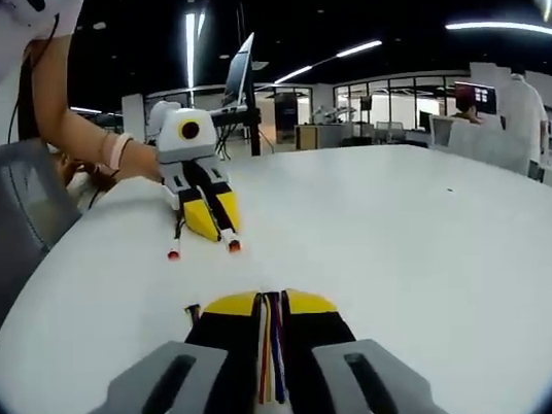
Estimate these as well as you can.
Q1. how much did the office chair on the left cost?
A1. Can't tell what the chair cost from a photo.

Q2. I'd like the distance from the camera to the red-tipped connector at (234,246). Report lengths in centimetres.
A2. Maybe 18.6cm.

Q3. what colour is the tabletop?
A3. white

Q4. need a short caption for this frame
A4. Two robot grippers at a table in an office

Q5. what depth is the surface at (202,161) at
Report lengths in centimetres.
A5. 25.4cm from the camera.

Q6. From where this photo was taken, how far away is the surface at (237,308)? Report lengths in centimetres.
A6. Close to 9.1cm.

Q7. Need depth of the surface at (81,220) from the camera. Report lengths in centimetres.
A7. Estimated at 24.2cm.

